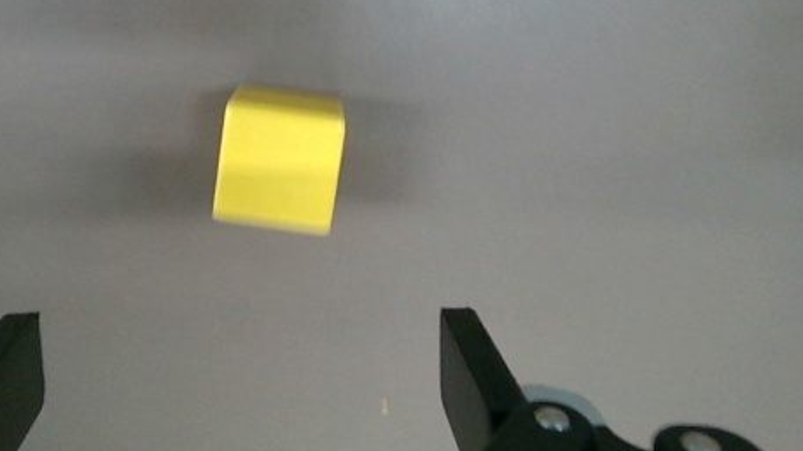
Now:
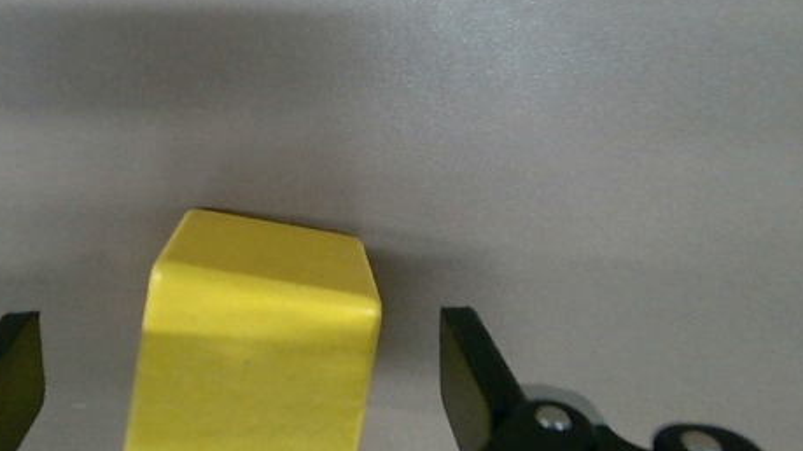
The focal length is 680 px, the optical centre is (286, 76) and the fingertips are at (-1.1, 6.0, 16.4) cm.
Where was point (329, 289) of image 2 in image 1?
[320, 118]
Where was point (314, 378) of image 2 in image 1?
[310, 162]
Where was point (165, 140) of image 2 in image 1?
[212, 51]
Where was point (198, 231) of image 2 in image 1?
[248, 90]
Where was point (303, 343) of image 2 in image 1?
[306, 145]
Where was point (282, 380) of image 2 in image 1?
[295, 164]
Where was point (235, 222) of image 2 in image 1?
[267, 87]
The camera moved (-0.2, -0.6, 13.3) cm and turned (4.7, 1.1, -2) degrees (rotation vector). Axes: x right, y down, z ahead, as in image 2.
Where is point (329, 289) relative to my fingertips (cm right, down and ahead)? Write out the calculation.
Same point in image 1: (320, 118)
Lens distortion: small
With the camera's turn undone = (320, 118) rotated by (-4.7, -1.1, 2) degrees = (305, 175)
Shift in y = 175 - 289 = -114 px
Pixels from centre = 175 - 76 = 99 px
Depth = (focal length * move down - pixels from centre * move ahead) / shift = (680 * (-0.6) - 99 * 13.3) / (-114) = (-408 - 1316.7) / (-114) = -1724.7 / (-114) = 15.1 cm
Right of the camera = (x - centre x) * depth / focal length = (329 - 286) * 15.1 / 680 = 1.0 cm
Down from the camera = (y - centre y) * depth / focal length = (289 - 76) * 15.1 / 680 = 4.7 cm
From the fingertips = (right, down, depth) - fingertips = (1.0, 4.7, 15.1) - (-1.1, 6.0, 16.4) = (2.1, -1.3, -1.3) cm
Between the fingers? maybe
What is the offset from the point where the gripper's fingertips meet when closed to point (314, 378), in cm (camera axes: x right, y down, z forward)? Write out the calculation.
Same point in image 1: (310, 162)
Lens distortion: small
With the camera's turn undone = (310, 162) rotated by (-4.7, -1.1, 2) degrees = (293, 220)
Shift in y = 220 - 378 = -158 px
Pixels from centre = 220 - 76 = 144 px
Depth = (focal length * move down - pixels from centre * move ahead) / shift = (680 * (-0.6) - 144 * 13.3) / (-158) = (-408 - 1915.2) / (-158) = -2323.2 / (-158) = 14.7 cm
Right of the camera = (x - centre x) * depth / focal length = (314 - 286) * 14.7 / 680 = 0.6 cm
Down from the camera = (y - centre y) * depth / focal length = (378 - 76) * 14.7 / 680 = 6.5 cm
From the fingertips = (right, down, depth) - fingertips = (0.6, 6.5, 14.7) - (-1.1, 6.0, 16.4) = (1.7, 0.5, -1.7) cm
Between the fingers? yes
